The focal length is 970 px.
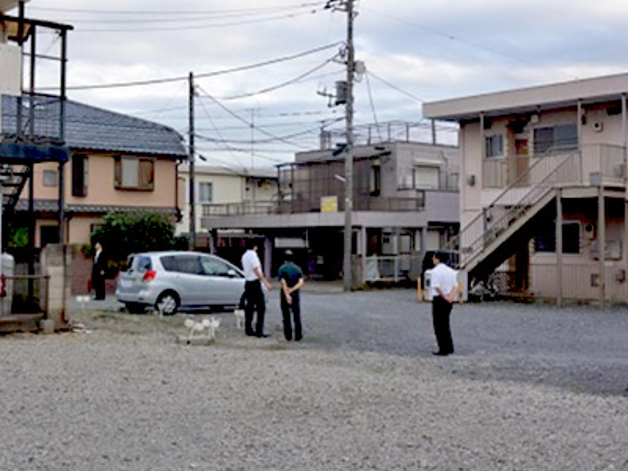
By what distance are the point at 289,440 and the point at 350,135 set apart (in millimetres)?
26966

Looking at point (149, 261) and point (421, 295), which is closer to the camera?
point (149, 261)

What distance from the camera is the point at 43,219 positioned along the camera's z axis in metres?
37.0

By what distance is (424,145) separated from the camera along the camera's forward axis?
42.4 metres

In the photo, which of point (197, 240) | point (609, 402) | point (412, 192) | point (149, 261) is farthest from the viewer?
point (197, 240)

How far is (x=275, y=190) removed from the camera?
5485cm

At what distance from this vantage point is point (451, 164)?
43720mm

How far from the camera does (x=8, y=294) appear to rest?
1897cm

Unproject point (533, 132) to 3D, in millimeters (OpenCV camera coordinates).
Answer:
(6511, -3071, 29245)

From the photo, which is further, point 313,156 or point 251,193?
point 251,193

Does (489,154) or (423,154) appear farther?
(423,154)

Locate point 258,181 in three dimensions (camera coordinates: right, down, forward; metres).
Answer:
(-3.10, -3.02, 53.87)

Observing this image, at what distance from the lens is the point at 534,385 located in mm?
12532

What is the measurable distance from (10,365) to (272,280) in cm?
2910

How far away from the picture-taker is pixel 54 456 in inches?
312

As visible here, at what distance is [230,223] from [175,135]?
14.7 ft

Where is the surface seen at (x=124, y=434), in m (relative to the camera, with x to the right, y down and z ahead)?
(-1.73, 1.82, 8.86)

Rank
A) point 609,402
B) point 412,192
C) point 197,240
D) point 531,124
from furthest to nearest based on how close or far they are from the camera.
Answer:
1. point 197,240
2. point 412,192
3. point 531,124
4. point 609,402

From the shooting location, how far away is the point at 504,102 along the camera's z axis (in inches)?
1136

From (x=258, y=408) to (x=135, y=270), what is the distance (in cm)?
1271

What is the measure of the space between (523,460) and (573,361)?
24.3 feet

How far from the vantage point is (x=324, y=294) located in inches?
1300

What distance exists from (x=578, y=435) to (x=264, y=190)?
45.9 metres
